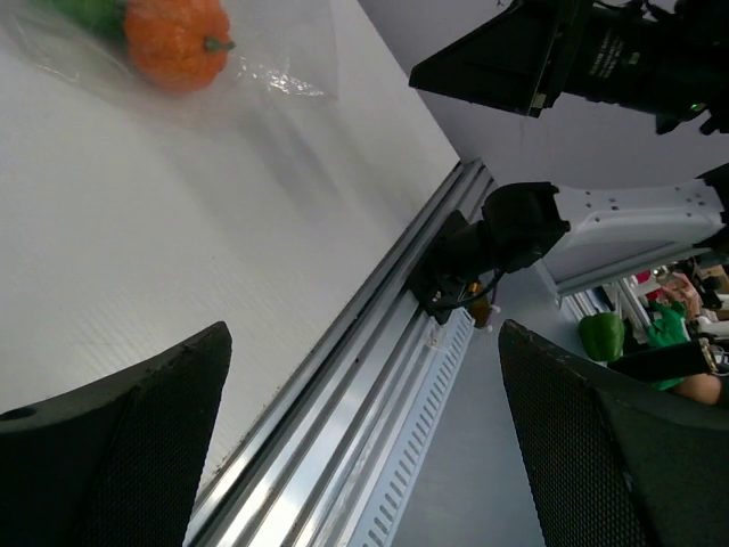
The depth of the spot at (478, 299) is 55.7 centimeters.
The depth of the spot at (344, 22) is 61.7 centimeters.
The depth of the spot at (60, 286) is 25.3 centimeters.
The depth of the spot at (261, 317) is 34.6 centimeters.
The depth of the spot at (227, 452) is 28.9 centimeters.
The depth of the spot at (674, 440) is 6.5 centimeters.
